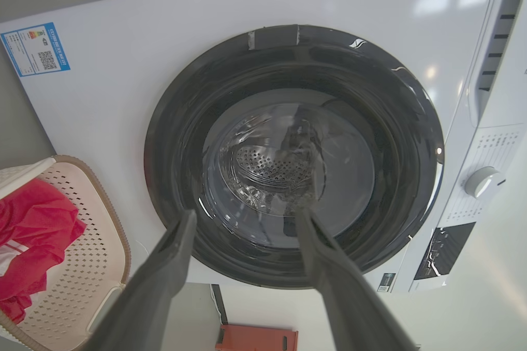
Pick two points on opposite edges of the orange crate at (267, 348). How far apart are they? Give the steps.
Real size ≈ 45.2 cm
Opposite edges: (216, 348), (296, 348)
Size in the image = 296 − 216 = 80 px
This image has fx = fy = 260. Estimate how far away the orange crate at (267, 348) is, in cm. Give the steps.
Distance = focal length × real size ÷ size in the image = 260 × 45.2 ÷ 80 = 146.9 cm
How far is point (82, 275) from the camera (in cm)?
51.8
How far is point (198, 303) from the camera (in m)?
1.261
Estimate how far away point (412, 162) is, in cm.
37.6
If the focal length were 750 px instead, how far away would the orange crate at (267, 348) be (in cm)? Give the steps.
Distance = focal length × real size ÷ size in the image = 750 × 45.2 ÷ 80 = 423.8 cm
